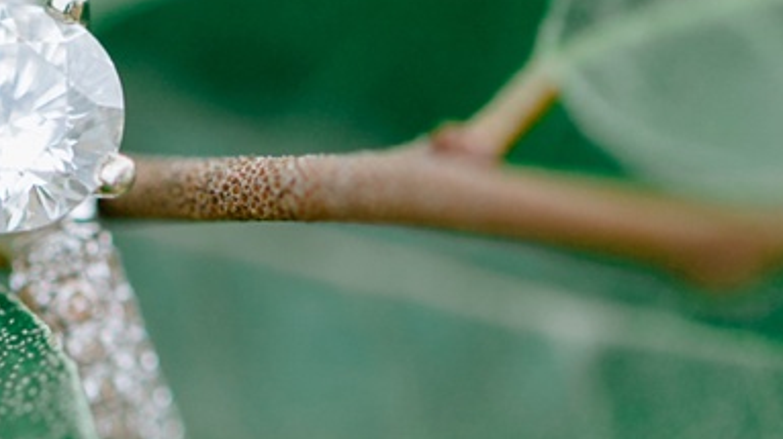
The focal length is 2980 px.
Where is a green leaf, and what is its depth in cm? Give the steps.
Location: (326, 43)
Opposite edges: (123, 72), (544, 7)
Size in the image = sqrt((544 - 123)^2 + (72 - 7)^2) = 426 px
True size: about 1.3 cm
Distance from the camera = focal length * true size / size in the image = 2980 * 1.3 / 426 = 9.1 cm
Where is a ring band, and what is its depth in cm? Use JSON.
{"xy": [64, 248], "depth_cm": 8.5}
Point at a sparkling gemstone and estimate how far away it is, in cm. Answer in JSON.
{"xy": [5, 117], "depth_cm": 8.3}
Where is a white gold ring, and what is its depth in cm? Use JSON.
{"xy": [33, 174], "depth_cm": 8.2}
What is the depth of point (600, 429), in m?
0.09
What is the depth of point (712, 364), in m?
0.09
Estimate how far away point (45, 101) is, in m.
0.08
